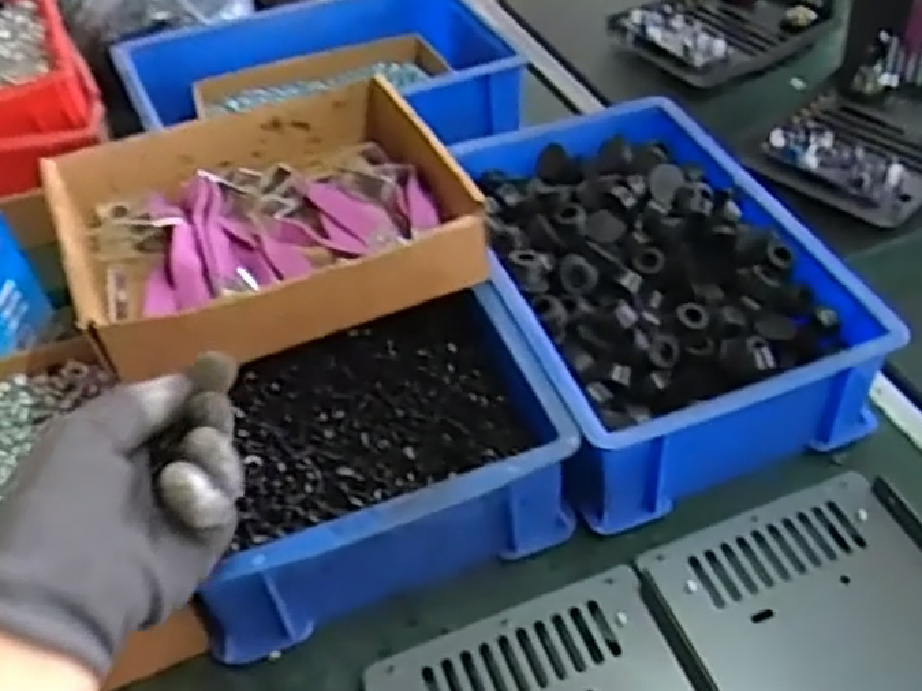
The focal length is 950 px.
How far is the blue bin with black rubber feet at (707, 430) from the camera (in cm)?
62.4
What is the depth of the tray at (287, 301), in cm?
57.2
